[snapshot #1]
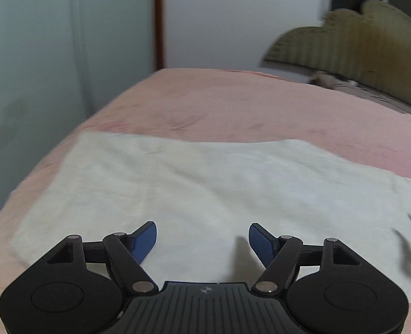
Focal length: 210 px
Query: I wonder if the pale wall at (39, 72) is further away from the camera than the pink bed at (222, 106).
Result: yes
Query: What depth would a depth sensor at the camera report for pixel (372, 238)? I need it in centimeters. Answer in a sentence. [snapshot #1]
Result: I'd say 16.5 cm.
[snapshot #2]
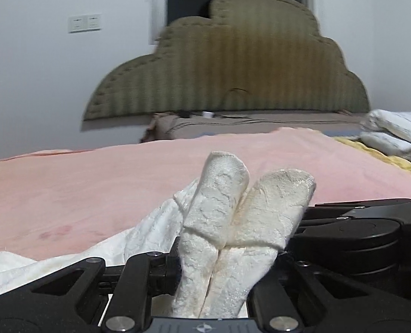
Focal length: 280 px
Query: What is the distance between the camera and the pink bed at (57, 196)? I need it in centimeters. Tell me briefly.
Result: Around 40.6 cm.
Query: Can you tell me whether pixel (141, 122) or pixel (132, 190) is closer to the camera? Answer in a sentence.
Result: Pixel (132, 190) is nearer the lens.
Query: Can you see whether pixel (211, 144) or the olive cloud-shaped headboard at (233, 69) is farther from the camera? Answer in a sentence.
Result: The olive cloud-shaped headboard at (233, 69) is deeper.
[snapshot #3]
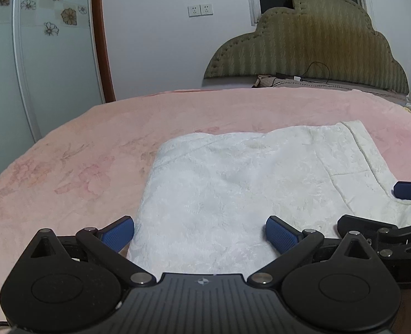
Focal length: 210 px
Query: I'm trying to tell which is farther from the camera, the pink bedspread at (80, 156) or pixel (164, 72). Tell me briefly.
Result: Probably pixel (164, 72).
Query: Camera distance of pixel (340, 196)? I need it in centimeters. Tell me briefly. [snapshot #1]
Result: 21.5 cm, roughly.
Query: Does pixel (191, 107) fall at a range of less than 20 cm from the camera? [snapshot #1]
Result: no
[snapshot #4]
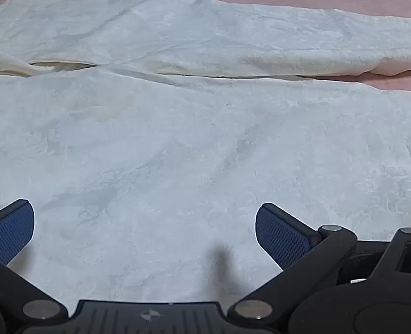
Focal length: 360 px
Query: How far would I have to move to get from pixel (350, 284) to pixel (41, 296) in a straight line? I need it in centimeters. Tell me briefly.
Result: roughly 6.5 cm
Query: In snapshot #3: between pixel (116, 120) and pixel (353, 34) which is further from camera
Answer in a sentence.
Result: That's pixel (353, 34).
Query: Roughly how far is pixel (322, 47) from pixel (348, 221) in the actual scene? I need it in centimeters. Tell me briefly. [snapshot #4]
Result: Roughly 19.5 cm in a straight line.
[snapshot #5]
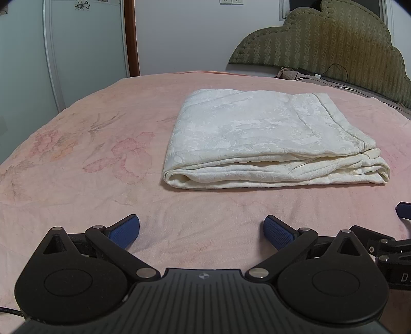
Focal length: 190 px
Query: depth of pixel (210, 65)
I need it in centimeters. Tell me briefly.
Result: Approximately 129.8 cm.
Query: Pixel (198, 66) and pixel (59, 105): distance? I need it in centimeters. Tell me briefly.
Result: About 103.3 cm.
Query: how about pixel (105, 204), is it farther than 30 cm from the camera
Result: no
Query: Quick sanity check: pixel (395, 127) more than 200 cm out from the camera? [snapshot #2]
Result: no
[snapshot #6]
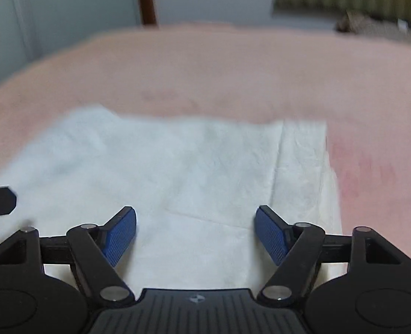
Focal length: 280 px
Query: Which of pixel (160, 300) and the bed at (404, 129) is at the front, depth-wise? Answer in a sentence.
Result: The nearer one is pixel (160, 300).
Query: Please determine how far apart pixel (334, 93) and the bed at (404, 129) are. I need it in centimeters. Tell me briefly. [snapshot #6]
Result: Just about 11.3 cm.
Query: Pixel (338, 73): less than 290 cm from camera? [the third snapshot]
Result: yes
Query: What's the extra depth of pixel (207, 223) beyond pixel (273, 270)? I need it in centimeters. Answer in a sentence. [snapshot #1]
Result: It's 11.7 cm farther away.
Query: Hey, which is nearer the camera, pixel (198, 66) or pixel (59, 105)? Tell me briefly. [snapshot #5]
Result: Going with pixel (59, 105).
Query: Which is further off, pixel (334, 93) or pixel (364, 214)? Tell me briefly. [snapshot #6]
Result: Looks like pixel (334, 93).
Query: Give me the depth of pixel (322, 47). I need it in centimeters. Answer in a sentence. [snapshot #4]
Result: Pixel (322, 47) sits about 32.0 cm away.
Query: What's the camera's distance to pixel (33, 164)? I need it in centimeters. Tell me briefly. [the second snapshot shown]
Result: Approximately 55.1 cm.
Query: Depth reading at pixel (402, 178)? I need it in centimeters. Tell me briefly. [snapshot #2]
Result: 51.2 cm, roughly.
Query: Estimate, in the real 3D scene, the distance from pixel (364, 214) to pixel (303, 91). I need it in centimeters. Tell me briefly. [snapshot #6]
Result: Approximately 21.4 cm.
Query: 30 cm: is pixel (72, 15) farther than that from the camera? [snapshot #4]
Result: yes
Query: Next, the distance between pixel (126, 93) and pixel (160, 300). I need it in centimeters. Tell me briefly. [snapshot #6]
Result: About 37.9 cm, straight-line.
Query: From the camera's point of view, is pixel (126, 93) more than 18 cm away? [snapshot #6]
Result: yes
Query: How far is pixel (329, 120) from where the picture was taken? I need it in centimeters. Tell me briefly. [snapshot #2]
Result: Roughly 158.1 cm.
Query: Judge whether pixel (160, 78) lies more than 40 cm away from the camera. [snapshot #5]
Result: yes
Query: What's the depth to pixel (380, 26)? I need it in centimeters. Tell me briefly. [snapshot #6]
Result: Around 83.4 cm.
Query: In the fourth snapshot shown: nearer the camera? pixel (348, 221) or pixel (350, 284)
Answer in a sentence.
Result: It's pixel (350, 284).
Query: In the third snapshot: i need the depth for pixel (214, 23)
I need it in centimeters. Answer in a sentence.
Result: I'd say 121.7 cm.
